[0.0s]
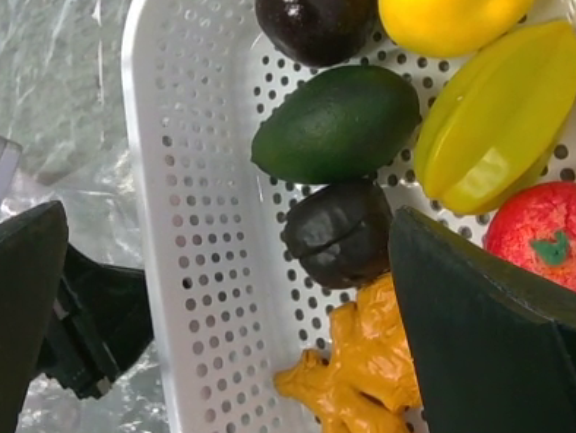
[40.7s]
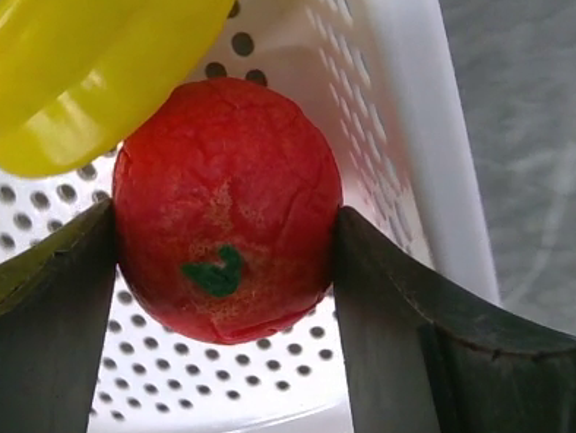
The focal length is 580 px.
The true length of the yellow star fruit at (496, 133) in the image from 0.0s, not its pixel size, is ninety-nine millimetres.
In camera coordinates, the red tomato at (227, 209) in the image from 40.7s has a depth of one hundred twenty-one millimetres.
